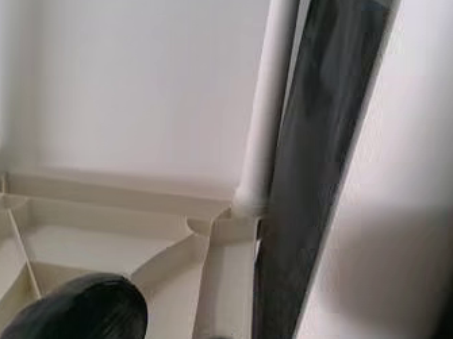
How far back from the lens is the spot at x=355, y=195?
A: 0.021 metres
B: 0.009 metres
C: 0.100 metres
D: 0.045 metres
C: 0.100 metres
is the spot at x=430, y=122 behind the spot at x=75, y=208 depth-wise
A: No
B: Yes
A: No
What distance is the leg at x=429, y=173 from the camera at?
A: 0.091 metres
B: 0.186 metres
A: 0.091 metres
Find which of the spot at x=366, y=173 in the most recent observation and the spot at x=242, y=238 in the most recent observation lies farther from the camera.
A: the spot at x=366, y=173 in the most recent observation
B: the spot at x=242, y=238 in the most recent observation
B: the spot at x=242, y=238 in the most recent observation
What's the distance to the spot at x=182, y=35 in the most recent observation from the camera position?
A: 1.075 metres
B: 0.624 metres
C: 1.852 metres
B: 0.624 metres
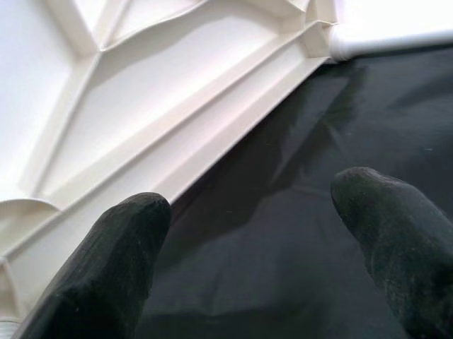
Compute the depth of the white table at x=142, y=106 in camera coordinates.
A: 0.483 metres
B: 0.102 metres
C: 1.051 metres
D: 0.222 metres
D: 0.222 metres
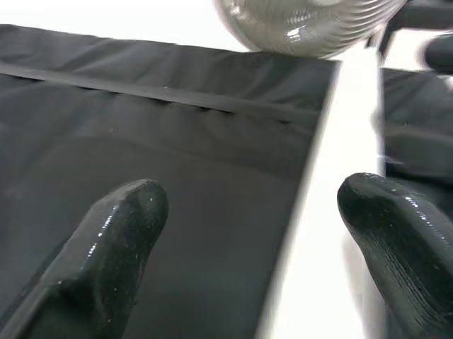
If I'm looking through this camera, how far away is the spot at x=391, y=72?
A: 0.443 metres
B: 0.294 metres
B: 0.294 metres
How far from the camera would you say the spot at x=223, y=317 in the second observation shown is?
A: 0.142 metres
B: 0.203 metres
A: 0.142 metres
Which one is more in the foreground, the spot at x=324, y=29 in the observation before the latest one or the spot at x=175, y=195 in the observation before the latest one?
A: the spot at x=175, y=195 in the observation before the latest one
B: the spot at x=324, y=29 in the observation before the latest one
A: the spot at x=175, y=195 in the observation before the latest one
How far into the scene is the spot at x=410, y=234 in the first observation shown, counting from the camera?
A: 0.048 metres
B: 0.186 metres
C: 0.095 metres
C: 0.095 metres
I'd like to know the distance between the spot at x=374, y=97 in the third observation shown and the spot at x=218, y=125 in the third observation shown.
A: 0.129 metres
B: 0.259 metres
A: 0.129 metres
